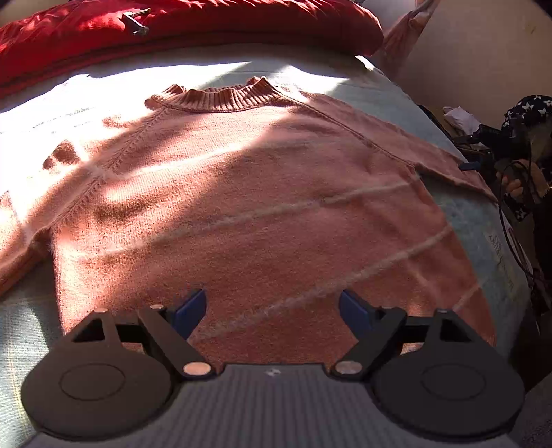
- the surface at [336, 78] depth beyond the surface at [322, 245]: 28.9 cm
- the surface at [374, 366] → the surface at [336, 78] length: 61.4 cm
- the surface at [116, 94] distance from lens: 31.3 cm
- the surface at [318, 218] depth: 25.2 cm
